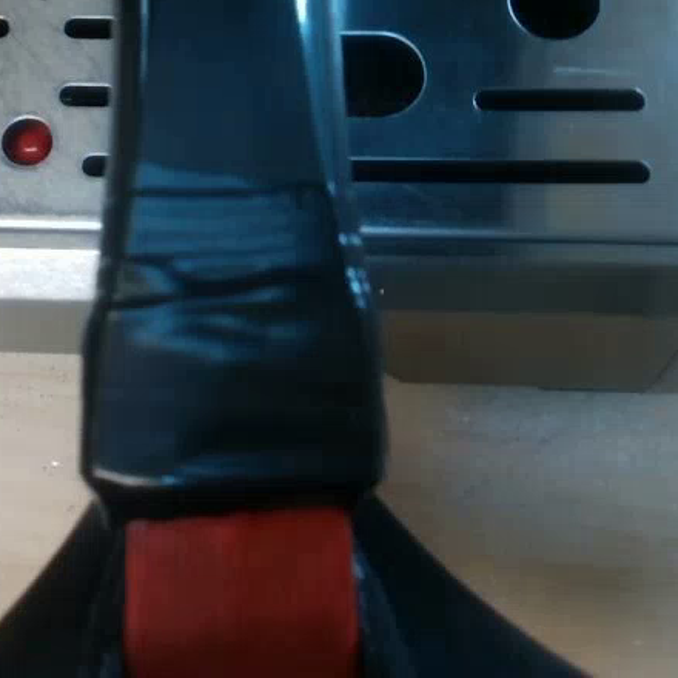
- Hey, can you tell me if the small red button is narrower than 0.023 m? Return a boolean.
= true
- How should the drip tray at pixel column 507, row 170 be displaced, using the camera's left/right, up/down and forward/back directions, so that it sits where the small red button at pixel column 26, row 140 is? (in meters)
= left: 0.102 / up: 0.008 / forward: 0.007
